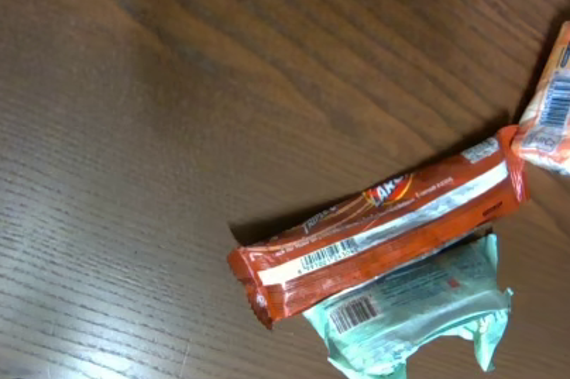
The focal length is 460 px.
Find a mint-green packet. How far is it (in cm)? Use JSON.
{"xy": [438, 299], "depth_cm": 24.4}
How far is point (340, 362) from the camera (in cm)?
24.9
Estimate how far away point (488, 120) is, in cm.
25.9
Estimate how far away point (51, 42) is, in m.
0.20
